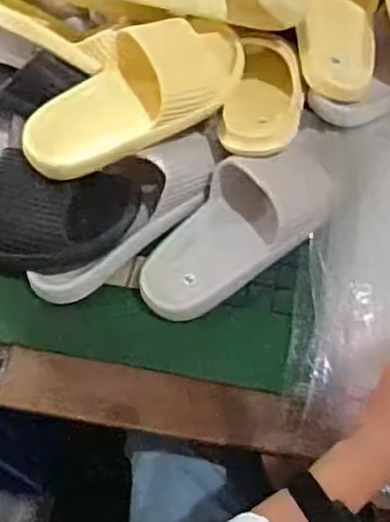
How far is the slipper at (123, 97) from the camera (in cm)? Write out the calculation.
Edges: (21, 145), (239, 41)
Actual span across the line of sight ≈ 24.9 cm
Span in the image = √((239 − 21)² + (145 − 41)²) = 242 px
Focal length ≈ 630 px
Distance from the camera = focal length × actual span ÷ span in the image = 630 × 24.9 ÷ 242 = 64.8 cm
